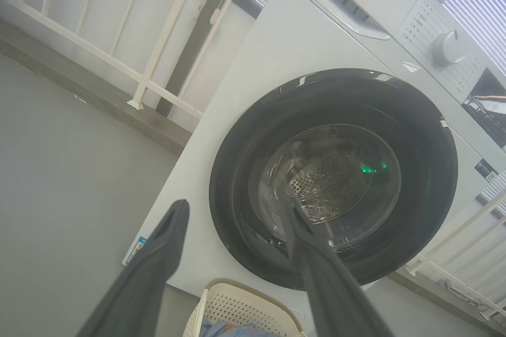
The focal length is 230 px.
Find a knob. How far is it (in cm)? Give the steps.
Location: (449, 46)
Edges: (432, 53), (465, 43)
Apparent span = sqrt((465 - 432)^2 + (53 - 43)^2) = 34 px
Actual span: about 5.8 cm
Distance = focal length * actual span / apparent span = 230 * 5.8 / 34 = 39.2 cm
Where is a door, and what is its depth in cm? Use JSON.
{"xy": [424, 177], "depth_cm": 42.9}
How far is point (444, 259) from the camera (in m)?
1.662
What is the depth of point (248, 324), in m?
0.624
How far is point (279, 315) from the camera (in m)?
0.614
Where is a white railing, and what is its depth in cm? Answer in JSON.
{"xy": [146, 79], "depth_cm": 122.9}
